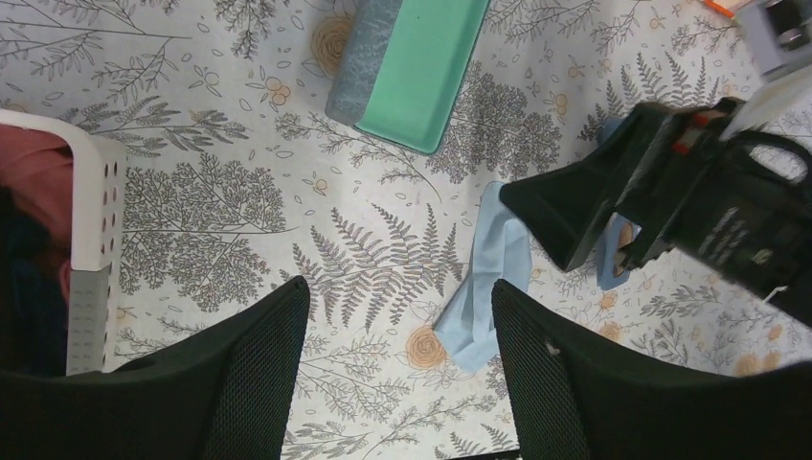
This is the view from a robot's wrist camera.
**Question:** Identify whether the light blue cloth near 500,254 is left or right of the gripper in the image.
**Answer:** right

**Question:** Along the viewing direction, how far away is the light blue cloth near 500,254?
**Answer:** approximately 33.1 cm

